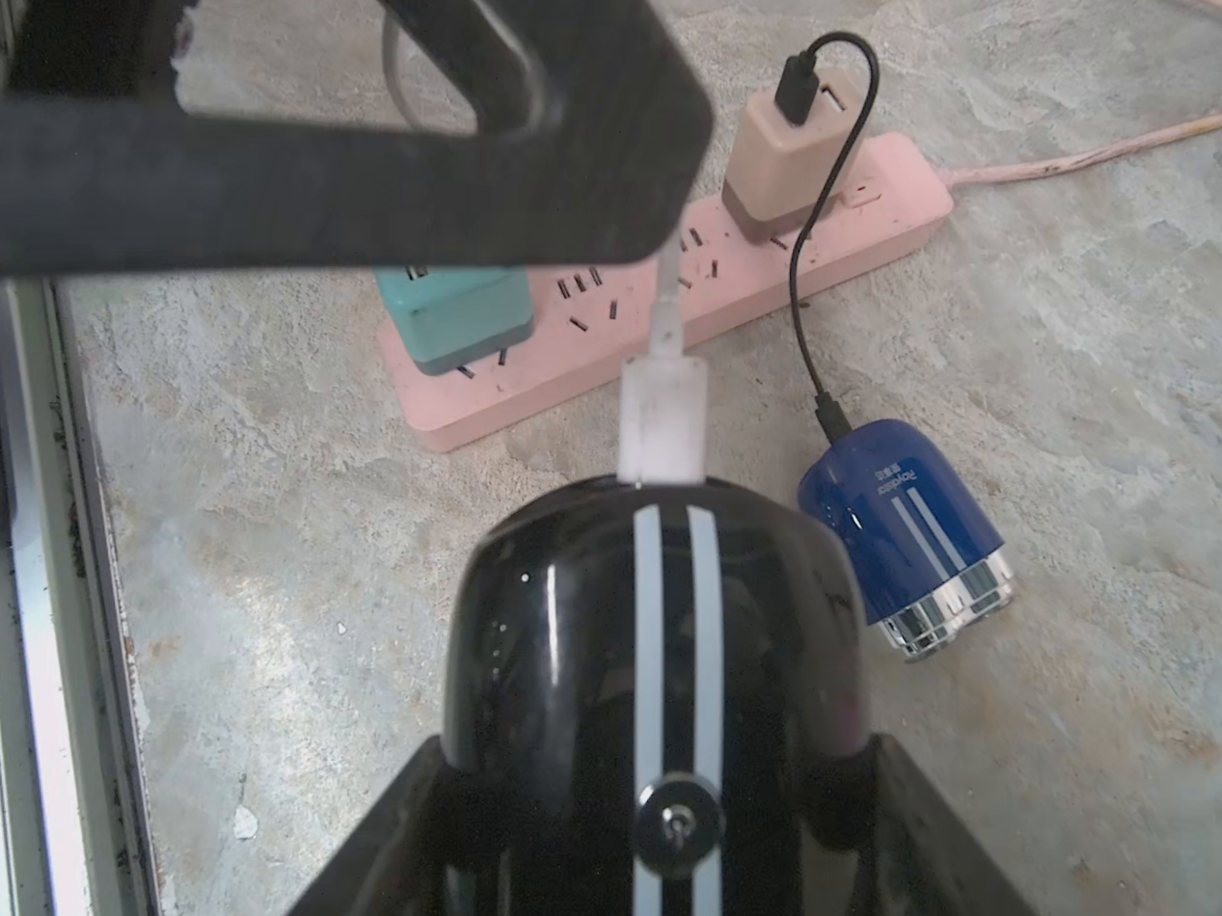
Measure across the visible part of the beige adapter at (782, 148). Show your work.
Physical span ≈ 3.4 cm
Edges: (739, 126), (827, 171)
Span in pixels = sqrt((827 - 739)^2 + (171 - 126)^2) = 99 px
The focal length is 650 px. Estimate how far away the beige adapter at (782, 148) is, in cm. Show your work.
Distance = focal length * physical span / span in pixels = 650 * 3.4 / 99 = 22.3 cm
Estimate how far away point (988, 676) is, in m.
0.23
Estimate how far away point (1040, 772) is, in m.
0.22
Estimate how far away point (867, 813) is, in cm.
8.1
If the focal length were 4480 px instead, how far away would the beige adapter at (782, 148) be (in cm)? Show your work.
Distance = focal length * physical span / span in pixels = 4480 * 3.4 / 99 = 153.9 cm
